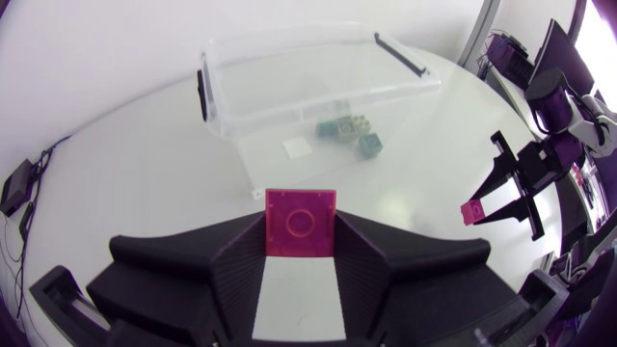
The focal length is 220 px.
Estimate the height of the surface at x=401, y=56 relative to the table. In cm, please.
16.3 cm
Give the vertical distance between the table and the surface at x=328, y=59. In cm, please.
11.2 cm
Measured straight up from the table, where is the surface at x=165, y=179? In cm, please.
0.0 cm
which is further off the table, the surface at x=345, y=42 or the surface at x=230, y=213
the surface at x=345, y=42
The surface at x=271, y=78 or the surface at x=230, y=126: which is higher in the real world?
the surface at x=230, y=126
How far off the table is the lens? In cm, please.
29.1 cm
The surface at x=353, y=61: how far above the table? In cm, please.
10.7 cm
